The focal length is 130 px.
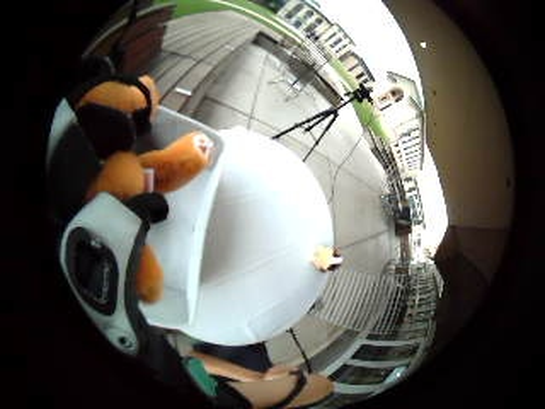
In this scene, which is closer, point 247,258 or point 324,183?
point 247,258

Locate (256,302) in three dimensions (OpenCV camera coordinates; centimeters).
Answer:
(-6.7, 35.0, 34.6)

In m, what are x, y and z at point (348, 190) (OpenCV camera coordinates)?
(1.433, -0.138, 2.371)

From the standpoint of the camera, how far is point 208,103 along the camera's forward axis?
113.6cm

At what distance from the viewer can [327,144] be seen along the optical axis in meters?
2.245

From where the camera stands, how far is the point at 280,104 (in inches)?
66.77

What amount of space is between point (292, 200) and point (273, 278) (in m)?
0.300

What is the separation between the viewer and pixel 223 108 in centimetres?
122.2

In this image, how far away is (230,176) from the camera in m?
0.382

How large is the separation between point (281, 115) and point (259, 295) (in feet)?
6.519

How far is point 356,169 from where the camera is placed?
9.105 feet

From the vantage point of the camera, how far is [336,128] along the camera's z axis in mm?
2622

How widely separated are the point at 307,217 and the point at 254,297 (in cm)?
36.7

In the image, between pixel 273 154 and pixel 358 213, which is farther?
pixel 358 213

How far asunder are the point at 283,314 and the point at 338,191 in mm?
2137

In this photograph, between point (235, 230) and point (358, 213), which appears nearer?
point (235, 230)

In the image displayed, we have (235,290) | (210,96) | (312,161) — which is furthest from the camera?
(312,161)

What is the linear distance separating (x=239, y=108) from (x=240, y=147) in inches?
52.12

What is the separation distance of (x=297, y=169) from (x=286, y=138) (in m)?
1.313

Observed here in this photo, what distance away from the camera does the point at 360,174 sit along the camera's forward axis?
283.6 centimetres

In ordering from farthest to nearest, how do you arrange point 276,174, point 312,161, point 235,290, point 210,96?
point 312,161 → point 210,96 → point 276,174 → point 235,290

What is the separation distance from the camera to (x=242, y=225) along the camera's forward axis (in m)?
0.382

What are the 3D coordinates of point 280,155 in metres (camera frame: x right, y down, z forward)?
(0.014, -0.165, 0.504)
